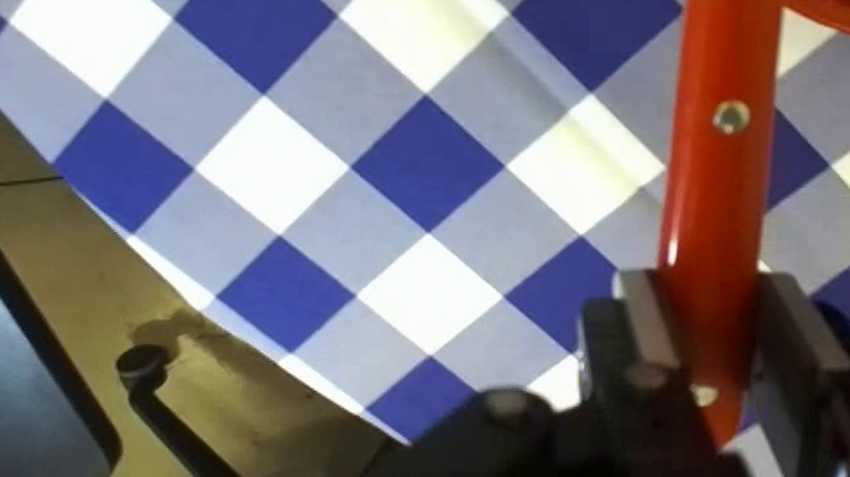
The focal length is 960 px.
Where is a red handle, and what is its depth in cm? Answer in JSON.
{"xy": [732, 12], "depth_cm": 14.2}
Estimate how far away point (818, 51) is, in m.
0.33
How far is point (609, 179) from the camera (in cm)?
36.3
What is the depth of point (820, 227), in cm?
36.7
